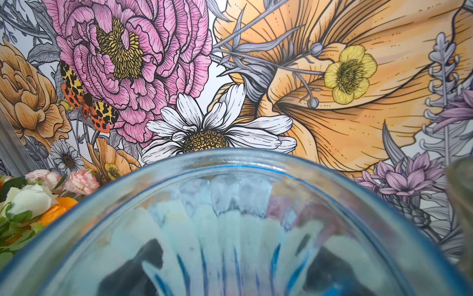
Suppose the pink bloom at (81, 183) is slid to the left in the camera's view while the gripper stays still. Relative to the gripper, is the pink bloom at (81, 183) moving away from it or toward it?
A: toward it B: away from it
B: away from it
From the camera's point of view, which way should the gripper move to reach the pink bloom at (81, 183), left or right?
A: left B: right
A: left
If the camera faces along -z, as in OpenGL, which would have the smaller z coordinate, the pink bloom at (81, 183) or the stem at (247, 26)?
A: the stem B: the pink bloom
B: the pink bloom
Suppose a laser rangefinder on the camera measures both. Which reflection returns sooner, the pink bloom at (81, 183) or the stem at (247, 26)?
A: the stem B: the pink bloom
A: the stem
